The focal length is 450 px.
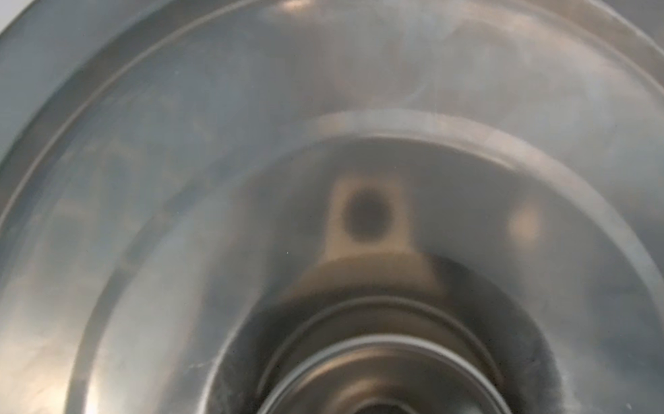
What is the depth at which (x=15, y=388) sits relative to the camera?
0.118m

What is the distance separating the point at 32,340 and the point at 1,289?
0.014 m

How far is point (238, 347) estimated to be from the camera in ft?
0.364

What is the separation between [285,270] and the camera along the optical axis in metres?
0.112

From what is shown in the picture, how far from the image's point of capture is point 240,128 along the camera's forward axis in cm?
11.8

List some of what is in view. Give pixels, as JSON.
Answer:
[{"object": "lid", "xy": [383, 71]}]

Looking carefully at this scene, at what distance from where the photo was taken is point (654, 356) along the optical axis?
0.107 m

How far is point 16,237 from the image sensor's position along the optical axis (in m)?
0.122

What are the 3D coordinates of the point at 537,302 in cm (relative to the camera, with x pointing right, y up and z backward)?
(5.2, -2.3, -11.0)

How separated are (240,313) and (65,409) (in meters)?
0.046

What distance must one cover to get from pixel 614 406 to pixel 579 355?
0.57 inches

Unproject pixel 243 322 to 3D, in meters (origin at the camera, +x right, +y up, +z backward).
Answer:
(-0.020, -0.025, -0.112)

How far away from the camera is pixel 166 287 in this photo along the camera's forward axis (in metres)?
0.116

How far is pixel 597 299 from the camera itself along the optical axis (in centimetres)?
10.9
